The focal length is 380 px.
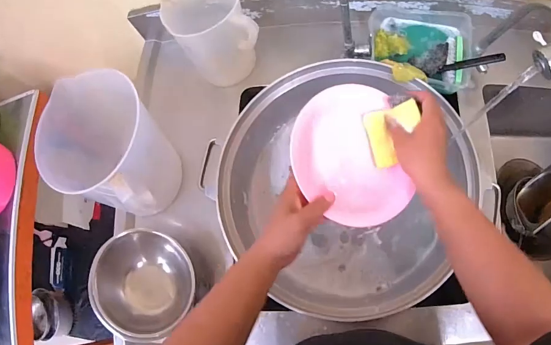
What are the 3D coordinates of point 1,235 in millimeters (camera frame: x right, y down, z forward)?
(-752, 145, 807)

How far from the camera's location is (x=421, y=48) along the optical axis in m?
0.73

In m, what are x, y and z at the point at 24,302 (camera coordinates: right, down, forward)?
(-0.713, 0.329, 0.822)

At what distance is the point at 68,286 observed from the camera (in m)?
1.48

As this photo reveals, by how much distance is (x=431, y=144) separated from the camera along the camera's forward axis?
1.526 ft

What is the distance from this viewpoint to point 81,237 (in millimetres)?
1609

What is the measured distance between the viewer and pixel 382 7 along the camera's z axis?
2.409 ft

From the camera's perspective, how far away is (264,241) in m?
0.45

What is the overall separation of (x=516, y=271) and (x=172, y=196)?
612 mm

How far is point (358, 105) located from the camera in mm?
544

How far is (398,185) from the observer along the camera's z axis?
0.52m

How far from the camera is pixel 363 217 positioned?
49.1 centimetres

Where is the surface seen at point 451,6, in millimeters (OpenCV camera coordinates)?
(360, -367, 687)

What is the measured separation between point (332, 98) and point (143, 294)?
510 millimetres
